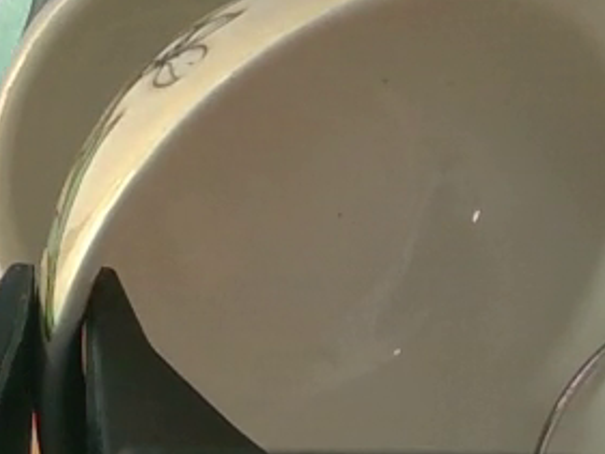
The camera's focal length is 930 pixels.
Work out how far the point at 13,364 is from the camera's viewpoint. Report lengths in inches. approximately 3.9 in
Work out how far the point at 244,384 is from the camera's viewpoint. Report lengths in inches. approximately 7.2 in
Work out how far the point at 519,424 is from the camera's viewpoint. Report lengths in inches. approximately 7.4 in
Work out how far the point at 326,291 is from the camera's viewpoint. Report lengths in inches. approximately 7.4 in
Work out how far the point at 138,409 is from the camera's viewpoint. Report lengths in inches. approximately 3.4 in
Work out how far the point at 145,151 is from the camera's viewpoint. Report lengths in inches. approximately 4.7 in
